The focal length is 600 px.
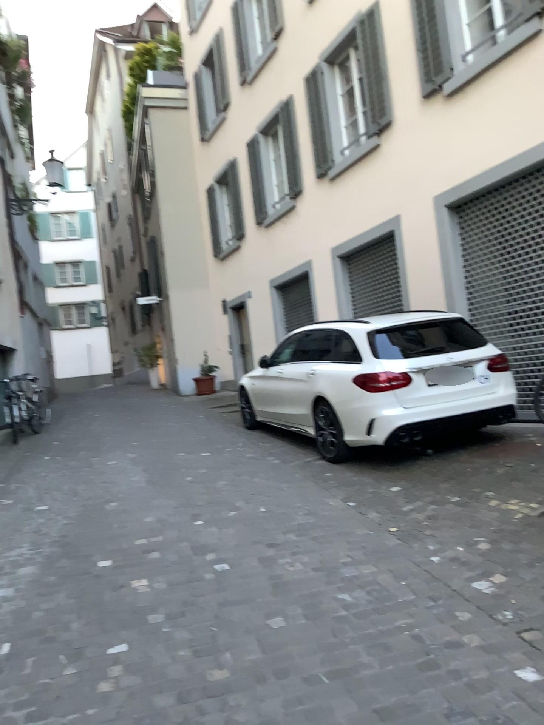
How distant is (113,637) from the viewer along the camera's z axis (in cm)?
285

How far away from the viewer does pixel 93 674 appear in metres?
2.56

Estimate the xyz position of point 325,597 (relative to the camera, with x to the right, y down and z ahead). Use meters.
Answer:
(0.28, 1.24, 3.09)

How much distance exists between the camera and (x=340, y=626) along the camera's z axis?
2.78 metres

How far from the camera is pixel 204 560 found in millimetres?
3705

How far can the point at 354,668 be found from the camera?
2439mm

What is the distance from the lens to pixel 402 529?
13.1ft

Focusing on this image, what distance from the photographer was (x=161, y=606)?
3.13 metres

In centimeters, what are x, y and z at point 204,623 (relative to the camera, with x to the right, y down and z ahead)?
(-32, 130, 292)

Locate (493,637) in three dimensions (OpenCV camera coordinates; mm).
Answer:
(957, 1218, 2602)

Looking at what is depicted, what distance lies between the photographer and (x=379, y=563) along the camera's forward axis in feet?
11.4

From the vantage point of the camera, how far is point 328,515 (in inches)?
174

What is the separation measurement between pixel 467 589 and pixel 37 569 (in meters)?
2.56

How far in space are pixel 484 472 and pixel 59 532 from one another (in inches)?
129
